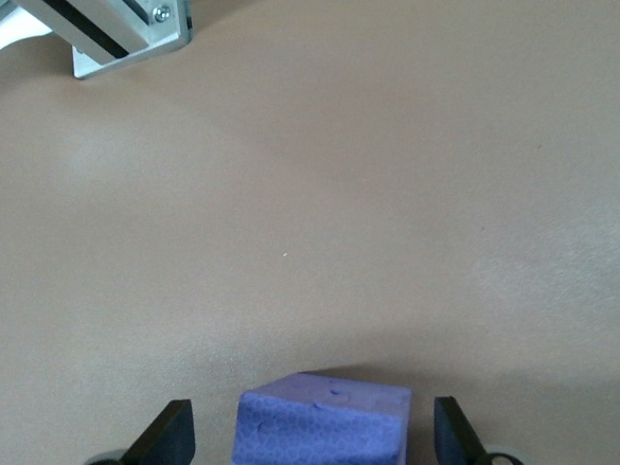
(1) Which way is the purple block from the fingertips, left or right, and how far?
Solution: Right by 3 millimeters
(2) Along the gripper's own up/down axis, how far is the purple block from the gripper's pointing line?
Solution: Down by 2 millimeters
